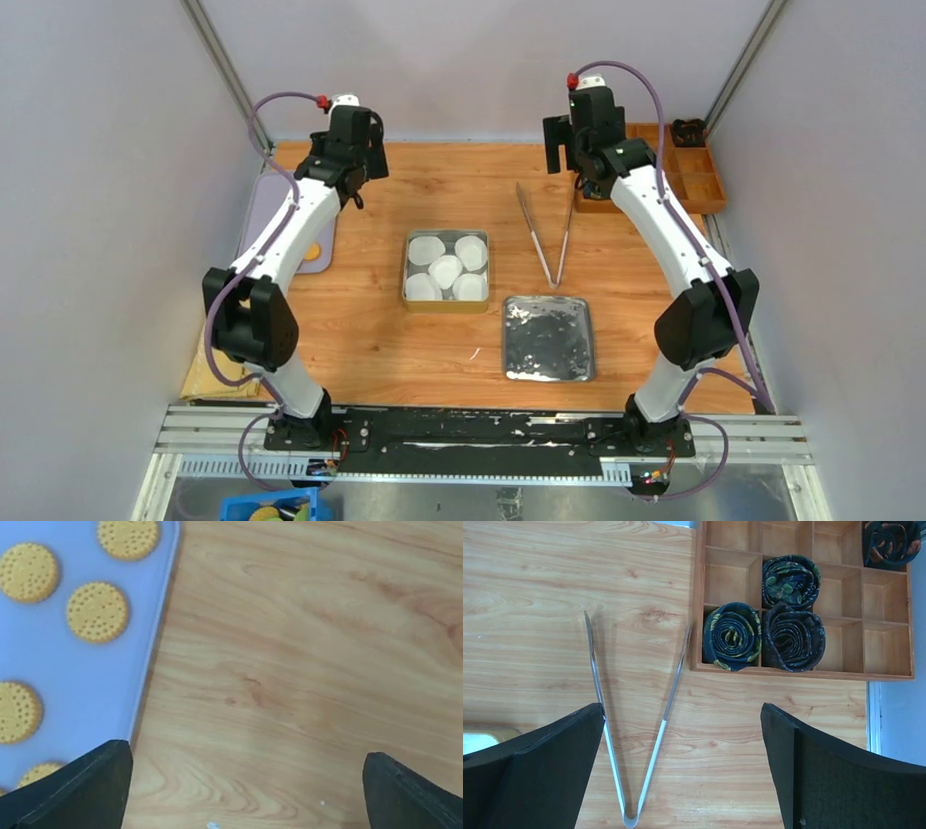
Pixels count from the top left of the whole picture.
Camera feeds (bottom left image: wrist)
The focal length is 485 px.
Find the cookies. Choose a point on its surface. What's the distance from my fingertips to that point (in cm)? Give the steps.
Where the fingertips would meet: at (245, 758), depth: about 14.9 cm
Cookies: at (98, 611), depth: about 37.8 cm
Forward = object depth - fingertip depth = 37.8 - 14.9 = 22.9 cm
Right of the fingertips: about -11.7 cm
Down from the fingertips: about -8.7 cm
Straight-line distance = sqrt(forward^2 + right^2 + down^2) = sqrt(22.9^2 + (-11.7)^2 + (-8.7)^2) = 27.1 cm
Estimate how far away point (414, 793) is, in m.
0.11
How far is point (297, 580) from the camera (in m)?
0.38
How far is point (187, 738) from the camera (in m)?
0.37
